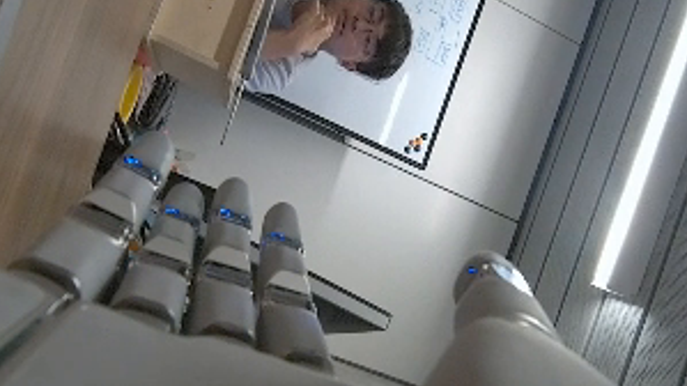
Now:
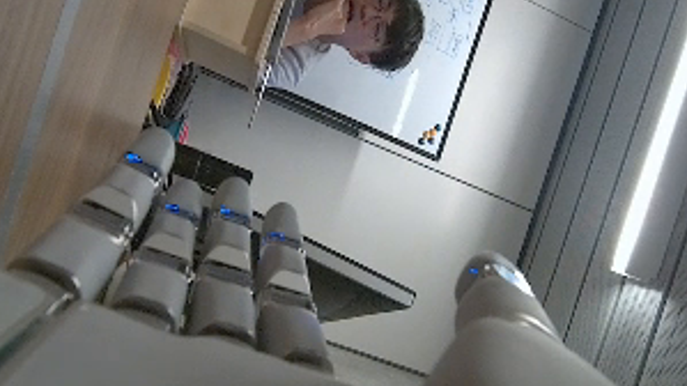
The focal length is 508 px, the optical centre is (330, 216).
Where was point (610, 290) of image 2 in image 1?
[590, 306]
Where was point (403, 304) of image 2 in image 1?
[378, 326]
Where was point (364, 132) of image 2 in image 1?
[350, 138]
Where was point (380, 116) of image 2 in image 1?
[367, 122]
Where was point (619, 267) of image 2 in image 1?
[600, 282]
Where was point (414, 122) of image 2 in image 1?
[401, 130]
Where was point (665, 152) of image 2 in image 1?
[648, 169]
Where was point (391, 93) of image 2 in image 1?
[379, 99]
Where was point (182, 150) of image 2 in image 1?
hidden
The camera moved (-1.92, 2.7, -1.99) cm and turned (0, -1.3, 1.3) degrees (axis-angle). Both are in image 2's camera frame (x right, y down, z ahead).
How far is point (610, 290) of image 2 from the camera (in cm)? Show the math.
Match in image 1: (590, 306)
Lens distortion: small, but non-square pixels can throw off triangulation
Estimated depth ≈ 195.2 cm
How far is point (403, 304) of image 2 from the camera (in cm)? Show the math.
Match in image 1: (378, 326)
Lens distortion: small, but non-square pixels can throw off triangulation
Estimated depth ≈ 79.4 cm
